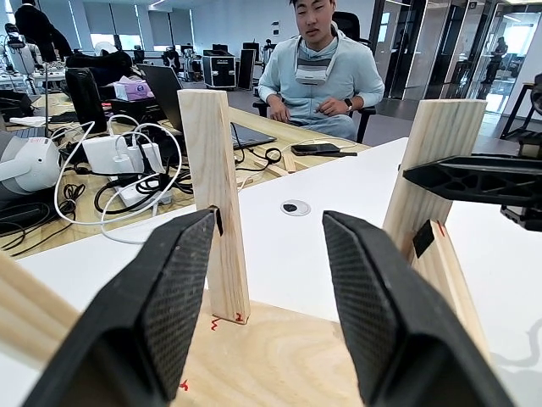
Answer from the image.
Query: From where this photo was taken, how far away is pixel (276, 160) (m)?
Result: 0.726 metres.
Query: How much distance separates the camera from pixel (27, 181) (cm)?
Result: 44.2 centimetres.
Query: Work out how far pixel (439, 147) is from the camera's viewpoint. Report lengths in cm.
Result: 17.4 centimetres.
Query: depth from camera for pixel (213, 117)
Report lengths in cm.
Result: 14.1 centimetres.
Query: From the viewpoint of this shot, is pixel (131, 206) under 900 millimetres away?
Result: Yep.
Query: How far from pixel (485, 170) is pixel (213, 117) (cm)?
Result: 16.5 centimetres.
